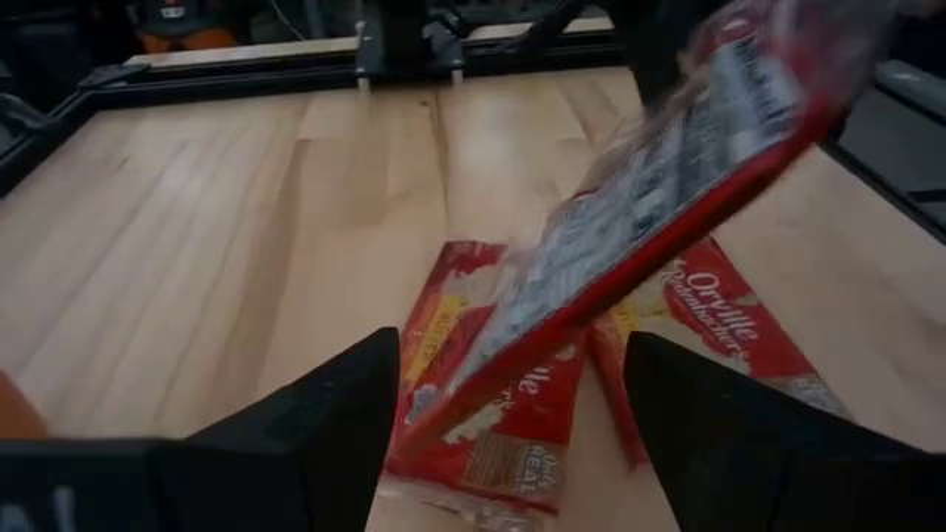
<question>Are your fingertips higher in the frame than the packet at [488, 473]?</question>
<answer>Yes.</answer>
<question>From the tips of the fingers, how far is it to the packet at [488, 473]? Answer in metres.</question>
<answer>0.114 m, roughly.</answer>
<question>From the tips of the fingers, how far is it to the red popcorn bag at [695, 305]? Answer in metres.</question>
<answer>0.197 m, roughly.</answer>
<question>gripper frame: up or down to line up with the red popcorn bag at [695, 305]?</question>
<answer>Shift down.</answer>
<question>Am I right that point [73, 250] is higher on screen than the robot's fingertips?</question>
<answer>Yes.</answer>
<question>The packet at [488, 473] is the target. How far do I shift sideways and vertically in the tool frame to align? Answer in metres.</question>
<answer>It's 0.005 m to the left and 0.095 m down in the gripper's frame.</answer>
